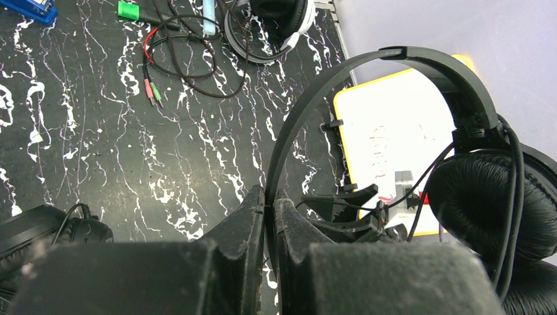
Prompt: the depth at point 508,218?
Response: 14.3 cm.

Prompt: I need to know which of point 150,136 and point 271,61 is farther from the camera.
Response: Point 271,61.

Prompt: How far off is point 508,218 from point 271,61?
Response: 56.7 cm.

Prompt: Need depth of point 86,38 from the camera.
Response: 46.2 cm.

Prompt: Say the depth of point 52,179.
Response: 40.2 cm.

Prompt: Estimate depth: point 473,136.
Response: 15.9 cm.

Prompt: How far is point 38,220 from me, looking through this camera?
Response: 31.8 cm.

